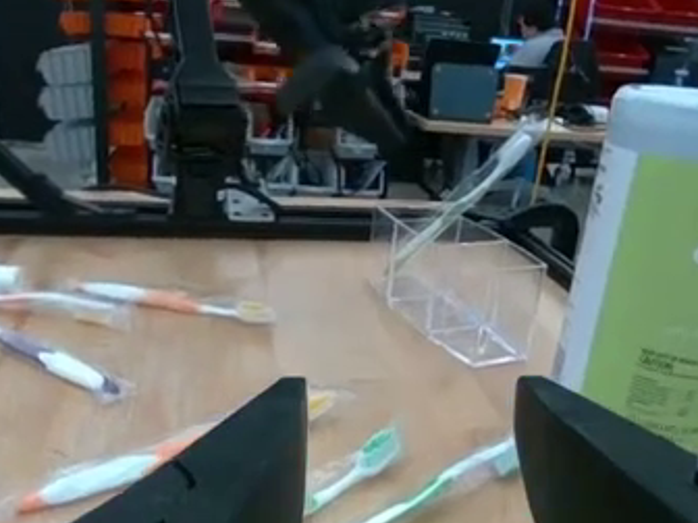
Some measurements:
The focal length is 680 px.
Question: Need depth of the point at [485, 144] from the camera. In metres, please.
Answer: ~2.516 metres

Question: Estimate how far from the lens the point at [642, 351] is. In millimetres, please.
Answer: ~369 millimetres

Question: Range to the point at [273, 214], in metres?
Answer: ~0.757 metres

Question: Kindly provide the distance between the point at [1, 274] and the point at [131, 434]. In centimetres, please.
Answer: ~26.3 centimetres

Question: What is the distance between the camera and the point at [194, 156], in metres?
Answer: ~0.710 metres

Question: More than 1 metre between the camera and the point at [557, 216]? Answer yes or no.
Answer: No

